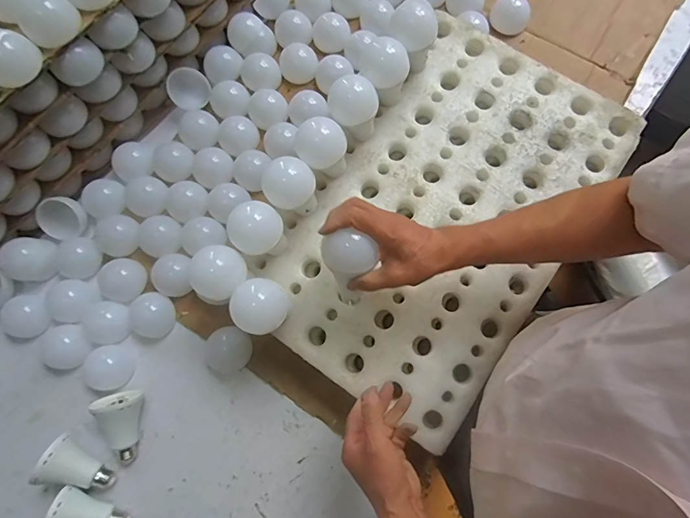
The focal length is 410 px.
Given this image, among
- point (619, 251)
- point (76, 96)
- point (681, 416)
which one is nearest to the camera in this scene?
point (681, 416)

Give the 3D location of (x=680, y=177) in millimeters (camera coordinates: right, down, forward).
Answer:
(265, -64, 305)

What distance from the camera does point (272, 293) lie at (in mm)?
488

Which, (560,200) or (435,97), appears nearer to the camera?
(560,200)

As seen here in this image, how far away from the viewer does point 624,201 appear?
0.37 m

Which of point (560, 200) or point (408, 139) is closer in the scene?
point (560, 200)

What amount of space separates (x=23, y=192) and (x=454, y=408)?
69.3cm

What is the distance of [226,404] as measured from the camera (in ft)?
2.01

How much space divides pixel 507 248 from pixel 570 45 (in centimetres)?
49.4

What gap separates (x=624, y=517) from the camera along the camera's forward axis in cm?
23.9

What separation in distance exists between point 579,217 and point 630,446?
0.748 feet

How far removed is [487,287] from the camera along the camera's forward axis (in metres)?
0.54

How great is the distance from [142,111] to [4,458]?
0.58m

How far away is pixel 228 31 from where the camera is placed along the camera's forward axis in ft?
2.29

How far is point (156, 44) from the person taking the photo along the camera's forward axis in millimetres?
639

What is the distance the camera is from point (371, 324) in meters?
0.54

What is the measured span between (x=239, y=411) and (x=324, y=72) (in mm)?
557

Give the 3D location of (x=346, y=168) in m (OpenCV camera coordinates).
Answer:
(0.004, -0.131, 0.587)

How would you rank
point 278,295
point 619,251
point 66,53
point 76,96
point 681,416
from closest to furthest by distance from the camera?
point 681,416 < point 619,251 < point 278,295 < point 66,53 < point 76,96

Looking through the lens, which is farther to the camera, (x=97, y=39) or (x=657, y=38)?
(x=657, y=38)

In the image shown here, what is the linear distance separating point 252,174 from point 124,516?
518 mm

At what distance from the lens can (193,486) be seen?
0.58 m

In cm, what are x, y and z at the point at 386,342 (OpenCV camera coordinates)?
(5.7, 11.1, 53.7)
